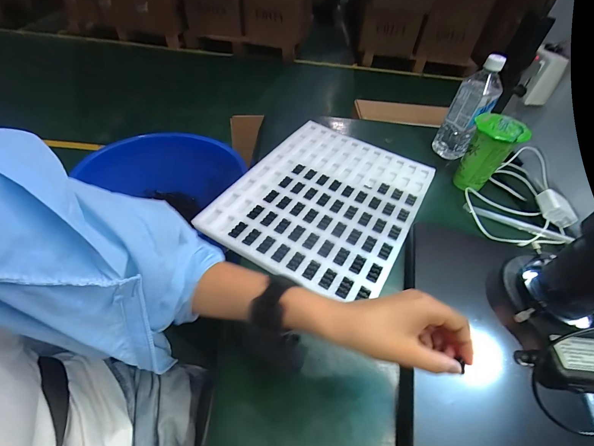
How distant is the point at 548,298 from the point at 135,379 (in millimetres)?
471

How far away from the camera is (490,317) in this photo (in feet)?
1.243

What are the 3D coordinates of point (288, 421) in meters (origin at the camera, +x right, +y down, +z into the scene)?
(-0.009, 0.205, 0.306)

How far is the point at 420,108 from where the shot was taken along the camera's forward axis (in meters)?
1.151

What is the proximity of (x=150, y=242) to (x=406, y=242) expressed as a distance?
0.369 metres

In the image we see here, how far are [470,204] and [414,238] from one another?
16.3 centimetres

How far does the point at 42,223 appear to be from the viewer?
17.1 cm

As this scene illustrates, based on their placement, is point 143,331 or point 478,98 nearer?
point 143,331

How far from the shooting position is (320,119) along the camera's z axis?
750 mm

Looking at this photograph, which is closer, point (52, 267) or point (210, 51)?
point (52, 267)

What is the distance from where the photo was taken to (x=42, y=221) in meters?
0.170

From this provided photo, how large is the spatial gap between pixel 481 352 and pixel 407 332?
16.5 cm

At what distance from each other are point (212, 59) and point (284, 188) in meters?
2.435

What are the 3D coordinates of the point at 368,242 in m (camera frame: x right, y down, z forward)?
(0.111, 0.030, 0.463)

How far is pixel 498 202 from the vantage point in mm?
571

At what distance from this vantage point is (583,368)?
8.74 inches

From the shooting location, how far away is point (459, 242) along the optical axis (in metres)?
0.468

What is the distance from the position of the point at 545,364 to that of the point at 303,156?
1.577ft

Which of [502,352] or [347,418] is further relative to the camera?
[502,352]

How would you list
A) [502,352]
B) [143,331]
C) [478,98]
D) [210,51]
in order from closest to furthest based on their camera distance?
[143,331] < [502,352] < [478,98] < [210,51]

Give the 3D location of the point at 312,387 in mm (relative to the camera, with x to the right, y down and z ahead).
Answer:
(17, 180, 326)

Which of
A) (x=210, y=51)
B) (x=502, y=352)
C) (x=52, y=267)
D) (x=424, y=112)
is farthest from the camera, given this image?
(x=210, y=51)

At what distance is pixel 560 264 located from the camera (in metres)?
0.242
